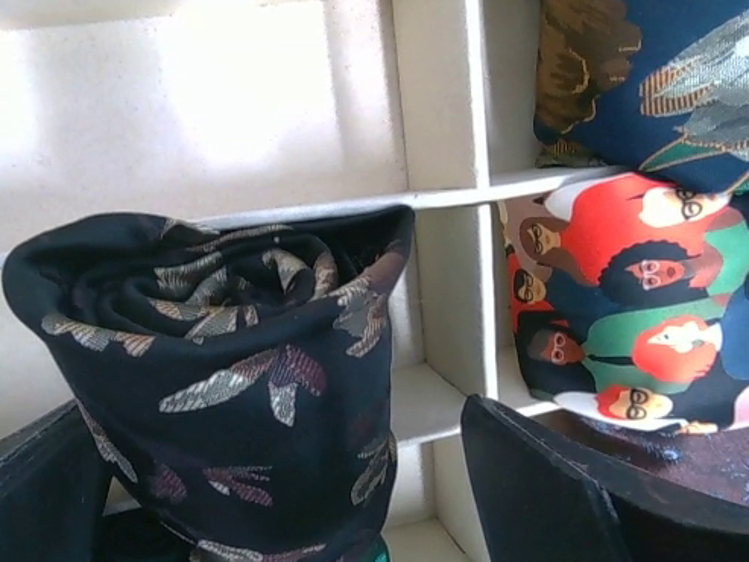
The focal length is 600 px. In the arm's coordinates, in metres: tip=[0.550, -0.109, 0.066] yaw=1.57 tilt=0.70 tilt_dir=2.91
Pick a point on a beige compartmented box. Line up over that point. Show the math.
Beige compartmented box: at (0, 105)
Where the gripper would land: (290, 409)
Gap right in the image ≈ -0.070 m
Gap up in the image ≈ 0.076 m
Image right, in the arm's axes = (cos(yaw), sin(yaw)) = (cos(1.57), sin(1.57)) = (0.001, 1.000)
Image up, in the arm's axes = (-sin(yaw), cos(yaw)) = (-1.000, 0.001)
Move = gap right × image right + gap up × image up = -0.070 × (0.001, 1.000) + 0.076 × (-1.000, 0.001) = (-0.076, -0.070) m
New position = tip + move = (0.550, -0.109) + (-0.076, -0.070) = (0.474, -0.179) m
Distance to move = √((-0.076)² + (-0.070)²) = 0.103 m
Lined up to begin with (within 0.02 m)? 0.103 ≥ 0.02, so no
